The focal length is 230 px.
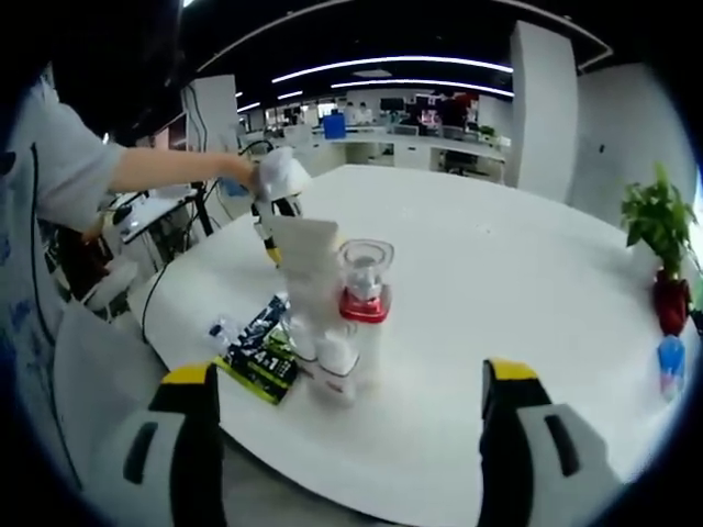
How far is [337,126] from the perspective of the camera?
8.589 ft

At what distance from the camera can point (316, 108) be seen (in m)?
4.705

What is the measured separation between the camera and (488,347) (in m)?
0.254

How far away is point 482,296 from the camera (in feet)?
1.089

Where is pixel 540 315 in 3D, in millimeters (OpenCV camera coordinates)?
(314, 89, 278)

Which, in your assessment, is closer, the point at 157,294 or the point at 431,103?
the point at 157,294

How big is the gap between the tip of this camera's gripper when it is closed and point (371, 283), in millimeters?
53

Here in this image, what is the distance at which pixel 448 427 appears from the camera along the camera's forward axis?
0.585ft

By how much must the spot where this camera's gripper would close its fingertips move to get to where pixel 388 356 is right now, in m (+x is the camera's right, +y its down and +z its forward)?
(0.035, 0.061, 0.138)

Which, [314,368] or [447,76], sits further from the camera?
[447,76]

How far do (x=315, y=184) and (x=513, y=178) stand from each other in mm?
2457

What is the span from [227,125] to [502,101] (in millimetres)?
5486

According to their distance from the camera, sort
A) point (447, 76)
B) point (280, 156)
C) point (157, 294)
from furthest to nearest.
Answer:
1. point (447, 76)
2. point (157, 294)
3. point (280, 156)

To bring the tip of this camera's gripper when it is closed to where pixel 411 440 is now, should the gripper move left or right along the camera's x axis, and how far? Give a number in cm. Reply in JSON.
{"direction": "right", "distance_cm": 4.9}

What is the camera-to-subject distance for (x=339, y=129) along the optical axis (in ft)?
8.641

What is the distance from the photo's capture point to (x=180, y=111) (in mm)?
420

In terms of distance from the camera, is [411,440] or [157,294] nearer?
[411,440]

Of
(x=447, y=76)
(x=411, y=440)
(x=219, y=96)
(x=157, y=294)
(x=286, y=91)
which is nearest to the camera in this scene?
(x=411, y=440)

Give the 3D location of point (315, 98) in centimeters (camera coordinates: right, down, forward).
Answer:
(-85.3, -402.4, 460.2)

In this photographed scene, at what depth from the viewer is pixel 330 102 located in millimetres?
4626

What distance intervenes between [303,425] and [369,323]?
14.4 cm

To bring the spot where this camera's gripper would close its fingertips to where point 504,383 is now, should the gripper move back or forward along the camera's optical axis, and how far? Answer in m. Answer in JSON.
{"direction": "back", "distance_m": 0.058}

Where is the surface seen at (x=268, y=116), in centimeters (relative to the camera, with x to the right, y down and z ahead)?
(-200.3, -354.7, 459.0)

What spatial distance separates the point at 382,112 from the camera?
435.6 centimetres

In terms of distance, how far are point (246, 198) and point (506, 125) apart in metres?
5.127

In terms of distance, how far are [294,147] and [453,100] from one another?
3225 mm

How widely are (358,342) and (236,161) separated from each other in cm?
32.6
